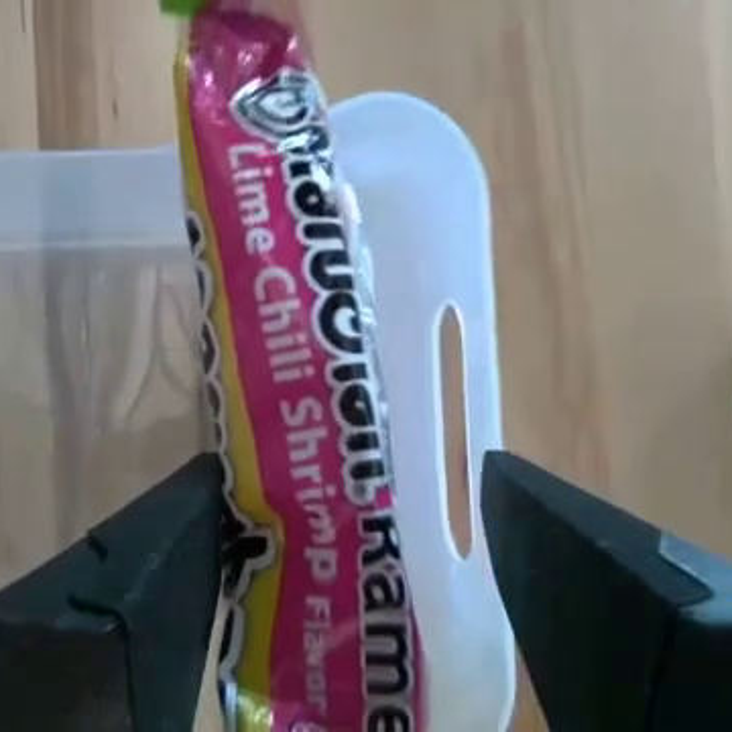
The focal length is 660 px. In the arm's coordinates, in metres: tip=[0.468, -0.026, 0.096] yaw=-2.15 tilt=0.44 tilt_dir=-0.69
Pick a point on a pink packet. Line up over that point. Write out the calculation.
Pink packet: pixel (277, 387)
Spot straight below the gripper: (364, 477)
Gap right in the picture ≈ -0.014 m
Gap up in the picture ≈ 0.015 m
Picture right, in the arm's axes = (cos(yaw), sin(yaw)) = (cos(-2.15), sin(-2.15)) = (-0.547, -0.837)
Picture up, in the arm's axes = (-sin(yaw), cos(yaw)) = (0.837, -0.547)
Move = gap right × picture right + gap up × picture up = -0.014 × (-0.547, -0.837) + 0.015 × (0.837, -0.547) = (0.020, 0.004) m
Target = tip + move = (0.468, -0.026) + (0.020, 0.004) = (0.488, -0.022) m
Length of the move = √(0.020² + 0.004²) = 0.02040 m
Lined up before the move (within 0.02 m)? 0.02040 ≥ 0.02, so no
